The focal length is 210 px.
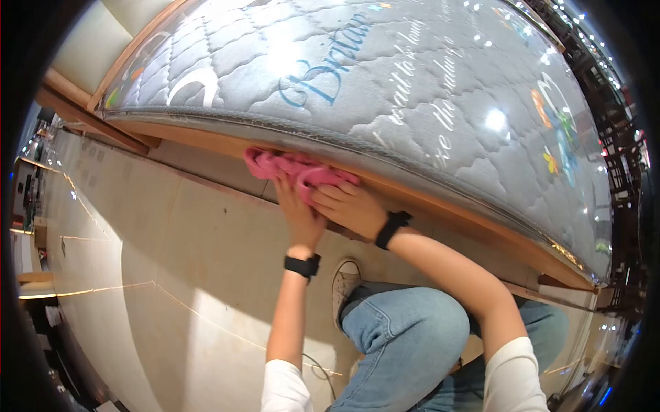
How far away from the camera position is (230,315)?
0.658 meters

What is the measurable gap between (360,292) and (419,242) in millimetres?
286

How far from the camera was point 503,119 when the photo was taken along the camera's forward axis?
0.255m

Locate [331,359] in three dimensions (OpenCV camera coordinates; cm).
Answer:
(-1.4, 49.2, 63.8)

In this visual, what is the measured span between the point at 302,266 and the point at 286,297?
2.44 inches

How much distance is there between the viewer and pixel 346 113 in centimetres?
24.6

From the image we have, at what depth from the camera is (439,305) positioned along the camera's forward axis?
0.227 m

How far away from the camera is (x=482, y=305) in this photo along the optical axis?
221mm

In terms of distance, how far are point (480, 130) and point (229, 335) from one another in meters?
0.962

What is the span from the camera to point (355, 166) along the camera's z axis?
0.278 metres

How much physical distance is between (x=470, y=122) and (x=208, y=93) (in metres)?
0.422

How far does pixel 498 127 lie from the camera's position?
252 millimetres

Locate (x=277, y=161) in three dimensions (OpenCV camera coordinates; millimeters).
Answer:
(-84, -88, 296)

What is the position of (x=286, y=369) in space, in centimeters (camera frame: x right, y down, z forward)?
(-7.8, 23.5, 26.9)

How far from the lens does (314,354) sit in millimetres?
635

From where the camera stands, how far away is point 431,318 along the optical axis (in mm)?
218
